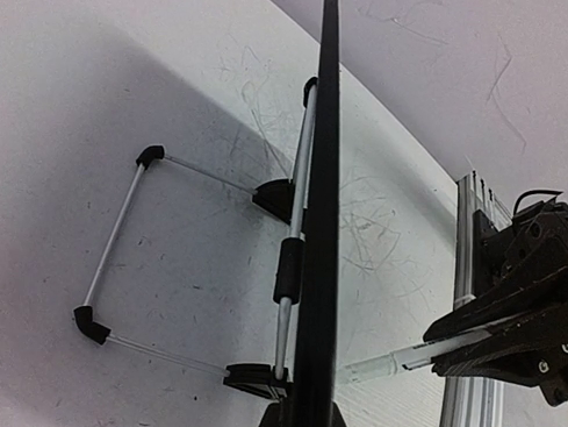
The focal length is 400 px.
estimated 3D distance, pixel (14, 173) to pixel (153, 176) (millimetres): 107
estimated 3D distance, pixel (179, 420) to pixel (379, 230) (millimetres): 306
estimated 3D distance, pixel (77, 301) to pixel (66, 219) (millimetres): 56
depth at pixel (379, 230) (millimetres): 442
pixel (179, 420) distance to camera (millimetres): 214
